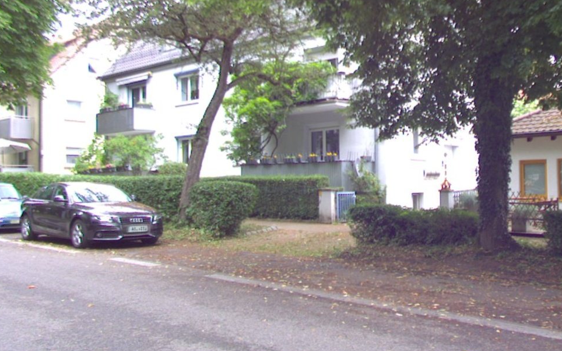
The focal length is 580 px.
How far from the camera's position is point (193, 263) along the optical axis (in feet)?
35.6

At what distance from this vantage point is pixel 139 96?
1209 inches

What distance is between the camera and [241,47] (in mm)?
15505

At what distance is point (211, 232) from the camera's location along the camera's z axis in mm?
14454

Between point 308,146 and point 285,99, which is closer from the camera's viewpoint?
point 285,99

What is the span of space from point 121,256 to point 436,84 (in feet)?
22.9

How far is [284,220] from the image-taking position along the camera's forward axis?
758 inches

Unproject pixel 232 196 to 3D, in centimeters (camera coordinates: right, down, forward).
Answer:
(-111, 48, 1433)

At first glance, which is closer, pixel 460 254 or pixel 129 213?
pixel 460 254

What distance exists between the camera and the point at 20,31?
26751 millimetres

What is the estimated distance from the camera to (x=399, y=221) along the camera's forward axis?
1094 cm

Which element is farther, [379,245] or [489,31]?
[379,245]

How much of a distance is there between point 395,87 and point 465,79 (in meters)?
1.53

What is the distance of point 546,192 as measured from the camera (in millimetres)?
15859

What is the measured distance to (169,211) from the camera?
52.0 feet

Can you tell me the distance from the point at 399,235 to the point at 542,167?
24.8ft

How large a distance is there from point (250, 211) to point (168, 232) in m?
2.18

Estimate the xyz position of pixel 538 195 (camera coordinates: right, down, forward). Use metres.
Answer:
(7.50, 0.59, 16.10)

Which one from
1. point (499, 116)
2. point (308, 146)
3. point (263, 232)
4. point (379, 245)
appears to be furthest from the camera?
point (308, 146)

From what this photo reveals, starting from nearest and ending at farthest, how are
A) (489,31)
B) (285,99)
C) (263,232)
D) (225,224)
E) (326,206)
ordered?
(489,31) < (225,224) < (263,232) < (326,206) < (285,99)

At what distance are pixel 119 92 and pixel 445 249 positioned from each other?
2483cm

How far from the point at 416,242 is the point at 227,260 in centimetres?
355

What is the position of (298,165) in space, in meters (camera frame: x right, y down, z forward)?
(0.63, -0.34, 20.08)
